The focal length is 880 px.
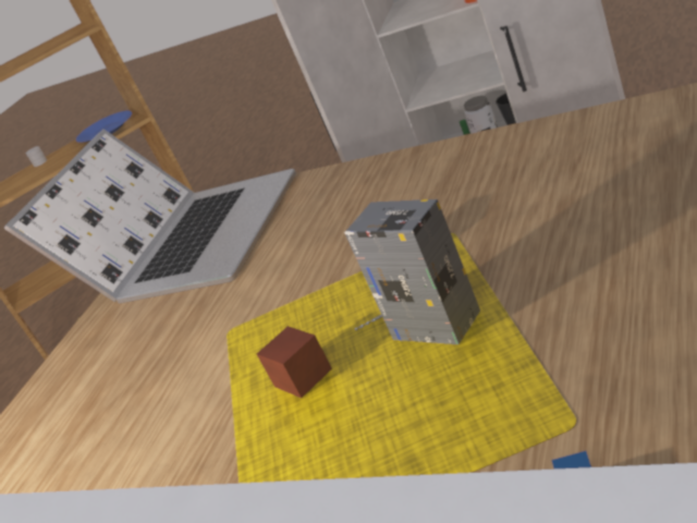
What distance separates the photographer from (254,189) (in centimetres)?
158.3

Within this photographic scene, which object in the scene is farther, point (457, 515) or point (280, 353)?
point (280, 353)

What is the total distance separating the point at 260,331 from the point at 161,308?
244 mm

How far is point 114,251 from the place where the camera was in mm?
1482

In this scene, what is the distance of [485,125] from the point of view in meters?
2.332

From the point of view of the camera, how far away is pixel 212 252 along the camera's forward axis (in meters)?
1.427

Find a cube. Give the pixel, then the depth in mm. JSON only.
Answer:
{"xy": [294, 361], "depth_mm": 1009}

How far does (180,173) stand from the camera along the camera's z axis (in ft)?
8.583

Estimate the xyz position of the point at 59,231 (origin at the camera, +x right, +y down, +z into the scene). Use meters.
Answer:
(-0.475, -0.049, 1.440)

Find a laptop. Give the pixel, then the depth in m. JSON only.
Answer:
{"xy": [145, 223], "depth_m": 1.560}

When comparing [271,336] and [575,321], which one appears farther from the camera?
[271,336]

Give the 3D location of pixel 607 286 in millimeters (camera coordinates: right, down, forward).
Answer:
(289, 27, 981)

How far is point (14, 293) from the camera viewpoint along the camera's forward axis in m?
2.587

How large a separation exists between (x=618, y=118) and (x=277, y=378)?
653mm

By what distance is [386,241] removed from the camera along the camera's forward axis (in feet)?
3.113

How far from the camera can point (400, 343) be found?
1.038 meters

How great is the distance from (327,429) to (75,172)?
0.814 metres

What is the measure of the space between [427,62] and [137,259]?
122.5 centimetres

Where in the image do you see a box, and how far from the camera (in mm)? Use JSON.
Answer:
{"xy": [414, 270], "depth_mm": 955}

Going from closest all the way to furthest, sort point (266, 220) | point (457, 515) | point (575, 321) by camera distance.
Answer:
point (457, 515), point (575, 321), point (266, 220)
